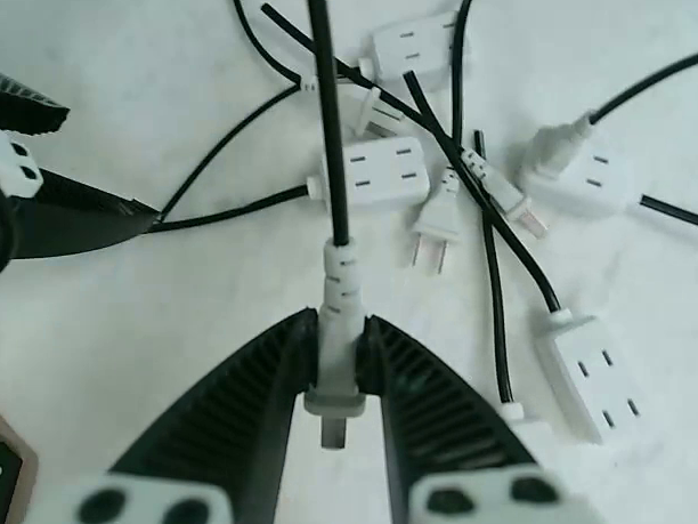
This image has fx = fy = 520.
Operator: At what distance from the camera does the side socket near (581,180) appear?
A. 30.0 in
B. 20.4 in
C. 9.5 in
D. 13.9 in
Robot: C. 9.5 in
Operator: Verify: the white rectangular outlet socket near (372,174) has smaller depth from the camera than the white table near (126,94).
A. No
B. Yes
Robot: B. Yes
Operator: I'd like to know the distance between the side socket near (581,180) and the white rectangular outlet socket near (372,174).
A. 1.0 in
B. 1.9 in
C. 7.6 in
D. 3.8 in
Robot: D. 3.8 in
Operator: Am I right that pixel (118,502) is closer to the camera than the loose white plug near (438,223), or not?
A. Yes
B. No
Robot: A. Yes
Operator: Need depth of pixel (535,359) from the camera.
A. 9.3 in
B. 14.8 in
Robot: A. 9.3 in
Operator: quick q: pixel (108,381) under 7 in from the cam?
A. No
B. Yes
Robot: A. No
